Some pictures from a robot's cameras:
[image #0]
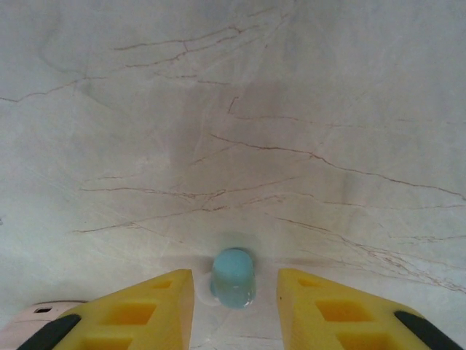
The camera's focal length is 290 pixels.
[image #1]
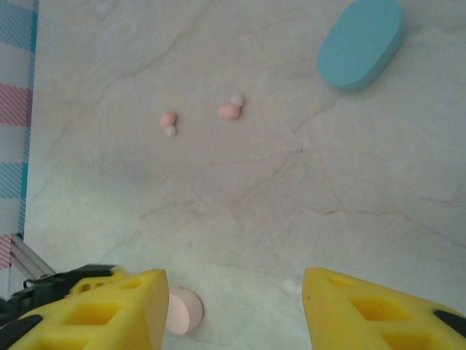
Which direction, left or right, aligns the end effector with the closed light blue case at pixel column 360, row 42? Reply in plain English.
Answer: From the hand's current position, the closed light blue case at pixel column 360, row 42 is to the right.
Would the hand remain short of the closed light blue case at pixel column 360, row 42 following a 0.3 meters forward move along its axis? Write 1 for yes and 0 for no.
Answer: 0
